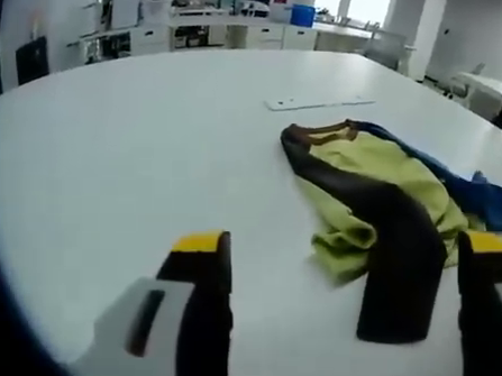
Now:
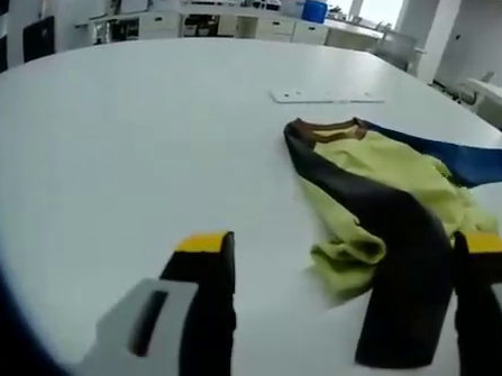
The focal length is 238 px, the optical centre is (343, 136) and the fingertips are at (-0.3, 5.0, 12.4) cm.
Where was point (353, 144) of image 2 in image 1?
[345, 145]
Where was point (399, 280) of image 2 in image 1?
[391, 260]
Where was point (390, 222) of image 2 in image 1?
[382, 214]
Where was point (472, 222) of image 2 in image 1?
[457, 209]
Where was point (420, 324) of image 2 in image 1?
[415, 300]
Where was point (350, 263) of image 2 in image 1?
[347, 249]
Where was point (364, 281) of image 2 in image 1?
[360, 264]
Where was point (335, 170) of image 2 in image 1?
[329, 168]
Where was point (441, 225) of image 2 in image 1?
[427, 212]
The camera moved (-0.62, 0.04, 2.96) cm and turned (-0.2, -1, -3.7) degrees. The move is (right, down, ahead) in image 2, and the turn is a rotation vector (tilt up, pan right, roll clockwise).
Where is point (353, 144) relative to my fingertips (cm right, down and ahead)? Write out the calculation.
Match in image 1: (345, 145)
Lens distortion: small
With the camera's turn undone = (345, 145) rotated by (0.2, 1, 3.7) degrees = (349, 144)
Disparity in x = 349 − 353 = -4 px, too small to triangulate
Depth by eye ≈ 37.9 cm
Right of the camera = (x − centre x) × depth ÷ focal length = (353 − 343) × 37.9 ÷ 238 = 1.6 cm
Down from the camera = (y − centre y) × depth ÷ focal length = (144 − 136) × 37.9 ÷ 238 = 1.3 cm
Offset = (right, down, depth) − fingertips = (1.6, 1.3, 37.9) − (-0.3, 5.0, 12.4) = (1.9, -3.7, 25.5) cm
Between the fingers? no
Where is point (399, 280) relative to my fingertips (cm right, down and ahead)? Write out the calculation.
Match in image 1: (391, 260)
Lens distortion: too large to triangulate
Depth by eye ≈ 16.1 cm
Right of the camera ≈ 4.5 cm
Down from the camera ≈ 11.5 cm
Offset = (right, down, depth) − fingertips = (4.5, 11.5, 16.1) − (-0.3, 5.0, 12.4) = (4.8, 6.5, 3.7) cm
Between the fingers? no
